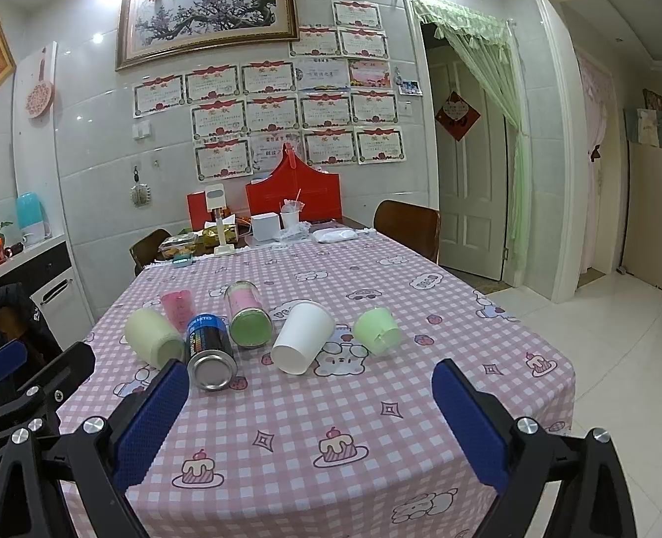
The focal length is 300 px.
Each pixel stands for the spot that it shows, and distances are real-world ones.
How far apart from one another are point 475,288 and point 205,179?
207.7cm

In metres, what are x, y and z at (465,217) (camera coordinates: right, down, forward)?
(1.156, -0.440, 2.421)

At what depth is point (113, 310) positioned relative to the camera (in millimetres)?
596

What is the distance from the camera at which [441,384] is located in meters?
0.10

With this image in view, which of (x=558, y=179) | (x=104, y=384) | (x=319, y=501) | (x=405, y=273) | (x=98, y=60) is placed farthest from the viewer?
(x=558, y=179)

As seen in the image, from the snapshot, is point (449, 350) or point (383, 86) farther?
point (383, 86)

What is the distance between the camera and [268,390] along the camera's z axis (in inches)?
14.20

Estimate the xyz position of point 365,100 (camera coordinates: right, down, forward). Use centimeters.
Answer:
(19.9, -90.3, 145.3)

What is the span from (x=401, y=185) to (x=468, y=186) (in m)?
1.02

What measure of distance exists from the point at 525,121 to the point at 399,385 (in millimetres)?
2304

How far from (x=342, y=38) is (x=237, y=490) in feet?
5.98

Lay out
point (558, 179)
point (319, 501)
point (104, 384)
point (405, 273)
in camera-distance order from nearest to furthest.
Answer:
point (319, 501)
point (104, 384)
point (405, 273)
point (558, 179)

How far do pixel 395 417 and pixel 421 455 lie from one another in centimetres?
6.0

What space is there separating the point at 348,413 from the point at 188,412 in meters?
0.20

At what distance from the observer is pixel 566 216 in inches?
65.13

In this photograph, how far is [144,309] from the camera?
0.42 m

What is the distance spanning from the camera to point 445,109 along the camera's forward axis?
221.5cm

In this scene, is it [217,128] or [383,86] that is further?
[383,86]

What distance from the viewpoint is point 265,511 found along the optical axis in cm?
20.1

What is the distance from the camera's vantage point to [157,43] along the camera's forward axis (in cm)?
104.6

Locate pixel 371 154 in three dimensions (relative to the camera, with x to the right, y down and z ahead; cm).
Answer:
(22.3, -61.7, 155.5)

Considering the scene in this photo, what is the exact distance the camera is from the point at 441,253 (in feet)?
8.89
